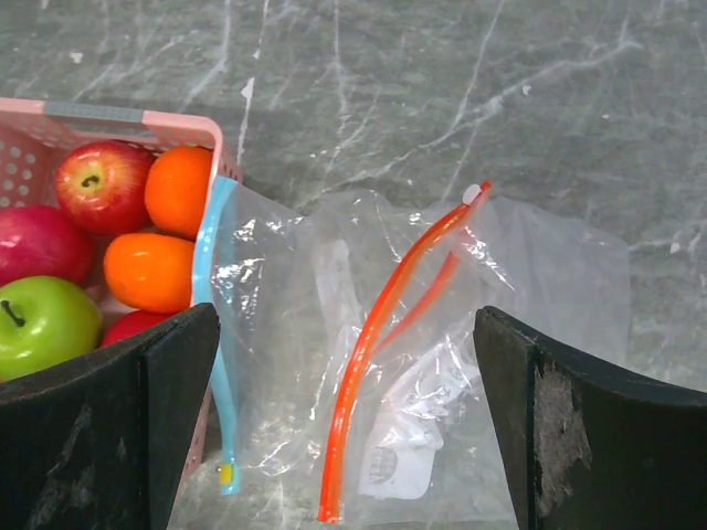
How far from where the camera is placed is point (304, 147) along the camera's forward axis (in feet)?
1.330

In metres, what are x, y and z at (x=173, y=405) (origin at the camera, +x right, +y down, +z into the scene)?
(-0.048, 0.037, 0.110)

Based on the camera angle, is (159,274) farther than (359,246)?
No

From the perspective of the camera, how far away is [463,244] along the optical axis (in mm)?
281

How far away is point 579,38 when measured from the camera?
16.08 inches

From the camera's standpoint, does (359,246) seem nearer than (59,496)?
No

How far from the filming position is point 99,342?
1.078 ft

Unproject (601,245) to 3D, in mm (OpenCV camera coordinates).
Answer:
(214, -14, 385)

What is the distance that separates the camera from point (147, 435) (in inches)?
3.70

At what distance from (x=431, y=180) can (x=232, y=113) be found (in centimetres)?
19.9

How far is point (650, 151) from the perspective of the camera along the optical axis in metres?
0.393

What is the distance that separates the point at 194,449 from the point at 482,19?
469 mm

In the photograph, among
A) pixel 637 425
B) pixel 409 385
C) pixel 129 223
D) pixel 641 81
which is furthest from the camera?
pixel 641 81

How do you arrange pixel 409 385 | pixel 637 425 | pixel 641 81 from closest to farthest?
pixel 637 425 → pixel 409 385 → pixel 641 81

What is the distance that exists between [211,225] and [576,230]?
0.308 metres

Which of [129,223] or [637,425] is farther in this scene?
[129,223]

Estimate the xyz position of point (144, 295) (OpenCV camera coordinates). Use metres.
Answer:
(-0.161, 0.025, 0.320)

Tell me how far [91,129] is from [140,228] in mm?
86

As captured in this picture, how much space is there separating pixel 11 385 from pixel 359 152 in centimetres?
35.6

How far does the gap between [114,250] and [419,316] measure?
23.2 centimetres

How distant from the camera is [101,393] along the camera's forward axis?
0.259 ft

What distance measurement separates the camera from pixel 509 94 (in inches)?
15.92

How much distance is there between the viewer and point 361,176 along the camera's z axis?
0.400 m
